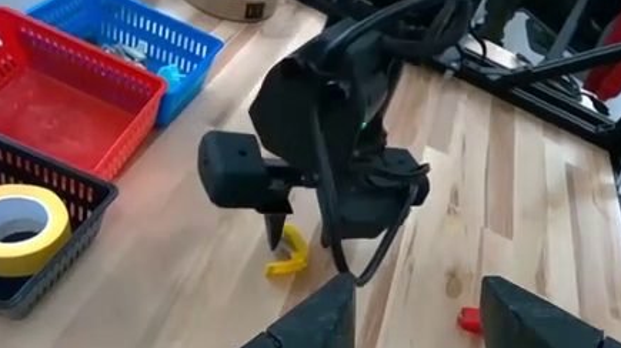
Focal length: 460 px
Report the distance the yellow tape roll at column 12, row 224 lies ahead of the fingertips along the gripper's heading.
0.199 m.
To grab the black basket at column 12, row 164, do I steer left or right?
Left.
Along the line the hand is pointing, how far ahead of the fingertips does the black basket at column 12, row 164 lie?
0.237 m.
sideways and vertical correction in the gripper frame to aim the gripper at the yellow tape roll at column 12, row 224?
Left: 0.264 m, down: 0.053 m.
